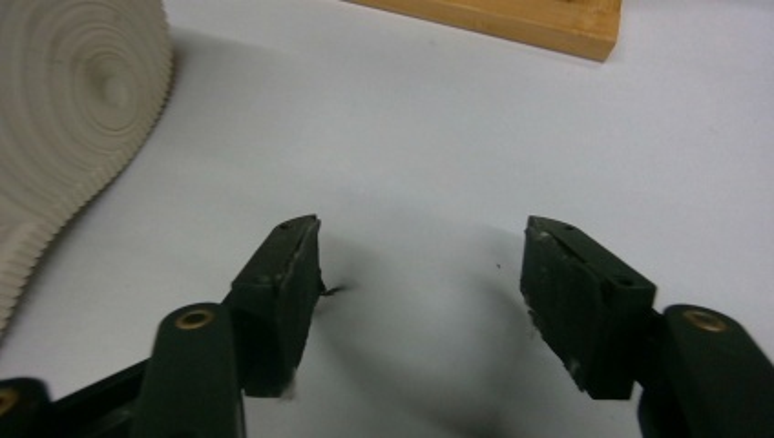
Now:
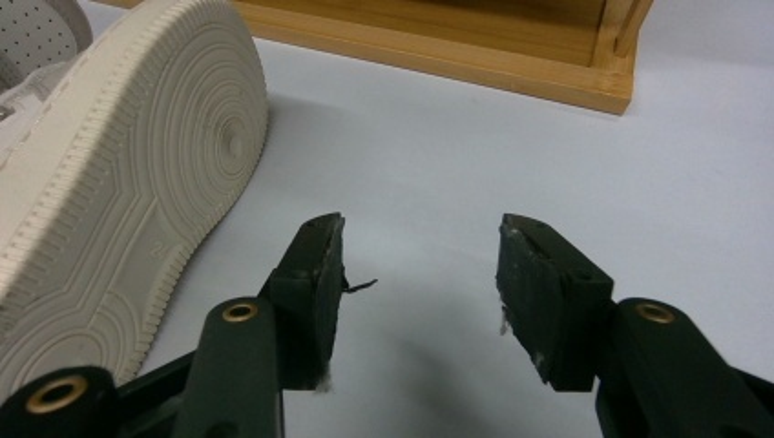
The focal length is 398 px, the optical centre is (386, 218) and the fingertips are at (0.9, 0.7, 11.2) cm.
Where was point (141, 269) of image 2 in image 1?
out of view
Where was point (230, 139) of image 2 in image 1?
[104, 82]
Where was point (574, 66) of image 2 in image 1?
[551, 1]
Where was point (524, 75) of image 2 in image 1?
[491, 11]
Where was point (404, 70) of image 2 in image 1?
[344, 3]
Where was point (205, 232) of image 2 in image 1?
[77, 205]
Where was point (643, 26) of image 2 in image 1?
out of view
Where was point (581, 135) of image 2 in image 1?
[557, 86]
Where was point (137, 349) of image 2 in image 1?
out of view
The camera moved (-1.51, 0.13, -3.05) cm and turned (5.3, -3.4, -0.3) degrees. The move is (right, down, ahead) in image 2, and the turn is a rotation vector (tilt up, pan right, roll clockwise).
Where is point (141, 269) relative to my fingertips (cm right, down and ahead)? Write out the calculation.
In image 1: out of view, so can't triangulate
Depth ≈ 12.4 cm
Right of the camera = (x - centre x) · depth / focal length = (141 - 386) · 12.4 / 398 = -7.6 cm
Down from the camera = (y - centre y) · depth / focal length = (269 - 218) · 12.4 / 398 = 1.6 cm
From the fingertips = (right, down, depth) - fingertips = (-7.6, 1.6, 12.4) - (0.9, 0.7, 11.2) = (-8.5, 0.9, 1.2) cm
Would the fingertips close on that exact spot? no
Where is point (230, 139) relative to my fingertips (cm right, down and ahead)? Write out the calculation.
In image 1: (104, 82)
Lens distortion: small
Without the rotation = (104, 82) rotated by (-5.3, 3.4, 0.3) degrees = (145, 125)
Disparity in x = 145 - 230 = -85 px
Pixels from centre = 145 - 386 = -241 px
Depth = (focal length · move right - pixels from centre · move ahead) / disparity = (398 · (-1.51) - (-241) · (-3.05)) / (-85) = (-600.98 - 735.05) / (-85) = -1336.03 / (-85) = 15.7 cm
Right of the camera = (x - centre x) · depth / focal length = (230 - 386) · 15.7 / 398 = -6.2 cm
Down from the camera = (y - centre y) · depth / focal length = (139 - 218) · 15.7 / 398 = -3.1 cm
From the fingertips = (right, down, depth) - fingertips = (-6.2, -3.1, 15.7) - (0.9, 0.7, 11.2) = (-7.1, -3.8, 4.5) cm
Would the fingertips close on that exact spot? no
